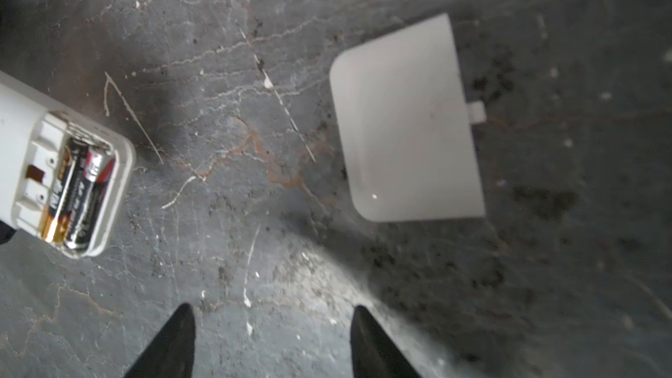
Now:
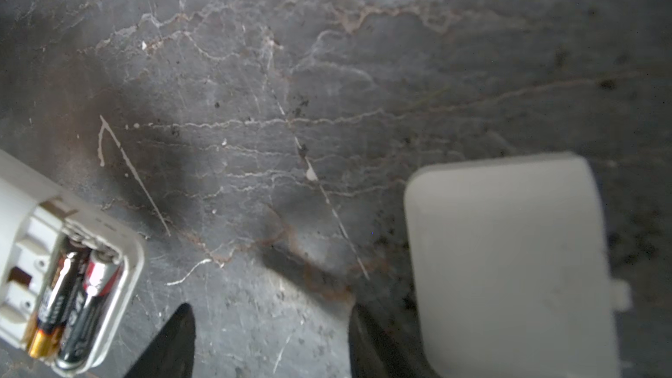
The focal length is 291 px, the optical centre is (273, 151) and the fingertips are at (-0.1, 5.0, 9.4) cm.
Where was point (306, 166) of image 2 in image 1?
[263, 77]
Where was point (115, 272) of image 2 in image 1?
[109, 162]
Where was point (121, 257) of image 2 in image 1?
[113, 150]
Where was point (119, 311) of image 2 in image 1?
[115, 201]
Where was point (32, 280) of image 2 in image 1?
[44, 175]
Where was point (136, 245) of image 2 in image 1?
[125, 145]
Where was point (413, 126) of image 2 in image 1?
[338, 25]
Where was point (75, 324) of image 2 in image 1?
[78, 208]
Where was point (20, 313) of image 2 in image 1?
[36, 204]
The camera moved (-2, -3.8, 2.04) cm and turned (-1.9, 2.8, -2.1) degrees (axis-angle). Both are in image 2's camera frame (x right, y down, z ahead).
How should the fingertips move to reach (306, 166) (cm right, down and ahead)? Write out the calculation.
Same point in image 1: (263, 77)
Lens distortion: small
Without the rotation = (263, 77) rotated by (1.9, -2.8, 2.1) degrees = (252, 66)
Parallax in y = 66 - 166 = -100 px
Pixels from centre = 66 - 151 = -85 px
Depth = (focal length * move down - pixels from centre * move ahead) / parallax = (291 * (-3.8) - (-85) * 2.04) / (-100) = (-1105.8 - (-173.4)) / (-100) = -932.4 / (-100) = 9.3 cm
Right of the camera = (x - centre x) * depth / focal length = (306 - 273) * 9.3 / 291 = 1.1 cm
Down from the camera = (y - centre y) * depth / focal length = (166 - 151) * 9.3 / 291 = 0.5 cm
From the fingertips = (right, down, depth) - fingertips = (1.1, 0.5, 9.3) - (-0.1, 5.0, 9.4) = (1.2, -4.5, -0.1) cm
Between the fingers? no
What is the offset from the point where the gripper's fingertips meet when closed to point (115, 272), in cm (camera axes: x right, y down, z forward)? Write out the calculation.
Same point in image 1: (109, 162)
Lens distortion: small
Without the rotation = (109, 162) rotated by (1.9, -2.8, 2.1) degrees = (90, 146)
Parallax in y = 146 - 272 = -126 px
Pixels from centre = 146 - 151 = -5 px
Depth = (focal length * move down - pixels from centre * move ahead) / parallax = (291 * (-3.8) - (-5) * 2.04) / (-126) = (-1105.8 - (-10.2)) / (-126) = -1095.6 / (-126) = 8.7 cm
Right of the camera: about -4.7 cm
Down from the camera: about 3.4 cm
From the fingertips = (right, down, depth) - fingertips = (-4.7, 3.4, 8.7) - (-0.1, 5.0, 9.4) = (-4.6, -1.6, -0.7) cm
Between the fingers? no
